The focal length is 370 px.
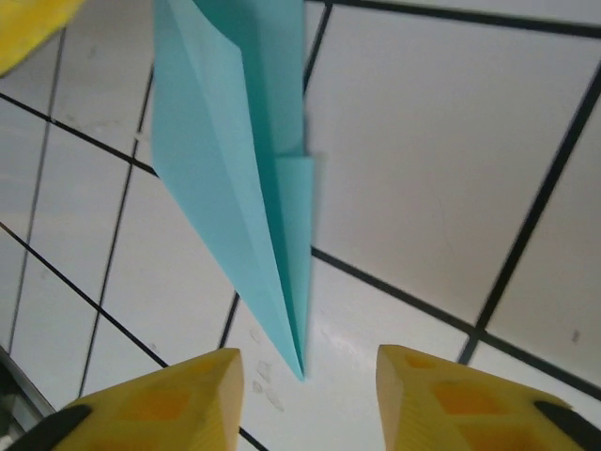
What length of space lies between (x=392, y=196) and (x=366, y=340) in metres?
0.058

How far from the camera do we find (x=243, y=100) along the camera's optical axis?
17.0 centimetres

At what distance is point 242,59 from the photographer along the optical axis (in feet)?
0.568

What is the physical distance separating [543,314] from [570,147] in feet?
0.174

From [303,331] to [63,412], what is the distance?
4.26 inches

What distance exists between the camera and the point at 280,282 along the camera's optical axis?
16.5cm

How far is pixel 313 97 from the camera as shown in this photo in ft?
0.515

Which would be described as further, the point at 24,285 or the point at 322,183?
the point at 24,285

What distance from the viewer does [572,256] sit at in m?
0.114

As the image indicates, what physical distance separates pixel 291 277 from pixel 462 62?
4.15 inches

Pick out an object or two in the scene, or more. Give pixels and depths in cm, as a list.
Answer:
- paper plane (246, 178): 17.6 cm

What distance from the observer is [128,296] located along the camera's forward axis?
22.4cm

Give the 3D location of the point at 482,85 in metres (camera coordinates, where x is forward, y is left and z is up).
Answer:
(0.125, -0.062, 0.049)

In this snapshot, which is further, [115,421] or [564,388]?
[564,388]

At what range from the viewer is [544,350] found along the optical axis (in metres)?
0.119

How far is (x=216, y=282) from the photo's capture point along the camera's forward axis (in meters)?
0.188

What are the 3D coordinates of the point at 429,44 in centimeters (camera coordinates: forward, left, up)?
(13.3, -4.7, 6.7)

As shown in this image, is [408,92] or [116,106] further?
[116,106]
